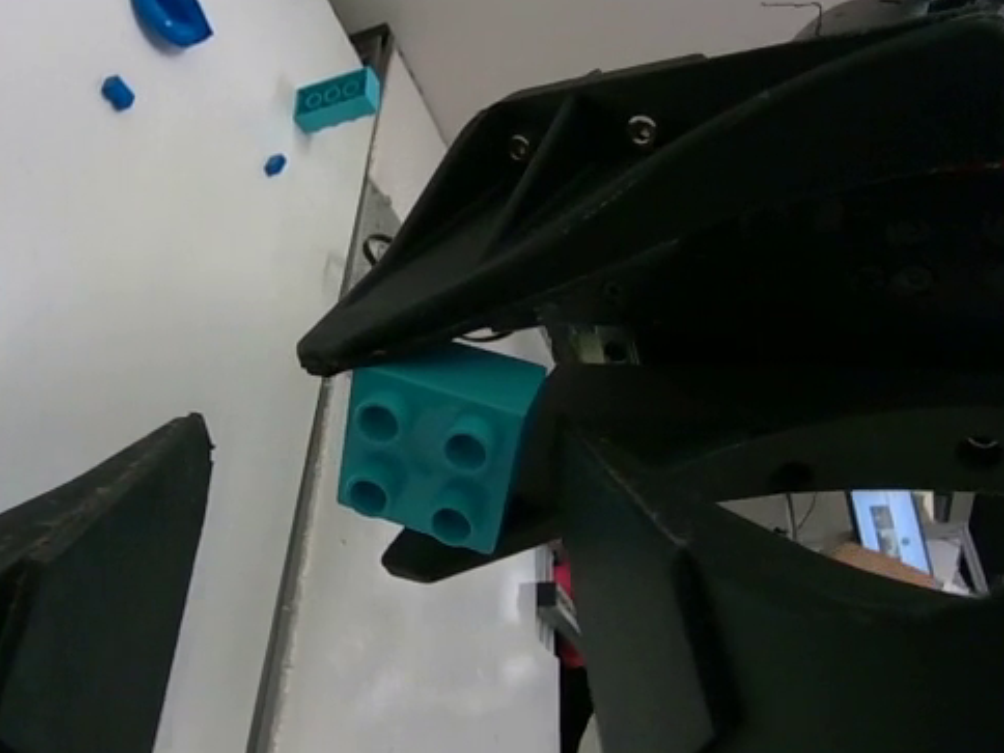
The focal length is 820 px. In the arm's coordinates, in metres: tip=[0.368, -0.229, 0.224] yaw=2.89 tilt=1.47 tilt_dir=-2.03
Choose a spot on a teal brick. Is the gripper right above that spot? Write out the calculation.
Teal brick: pixel (434, 428)
Going straight down, the gripper lands at: (375, 435)
Offset right in the picture ~ -0.002 m
Offset up in the picture ~ -0.001 m
Picture right, in the arm's axes = (cos(yaw), sin(yaw)) = (cos(2.89), sin(2.89)) = (-0.969, 0.249)
Picture up, in the arm's axes = (-sin(yaw), cos(yaw)) = (-0.249, -0.969)
Move = offset right * picture right + offset up * picture up = -0.002 * (-0.969, 0.249) + (-0.001) * (-0.249, -0.969) = (0.002, 0.000) m
Goal = tip + move = (0.368, -0.229) + (0.002, 0.000) = (0.370, -0.229) m
Distance to move = sqrt(0.002**2 + 0.000**2) = 0.002 m
Lined up (within 0.02 m)? 0.002 < 0.02, so yes
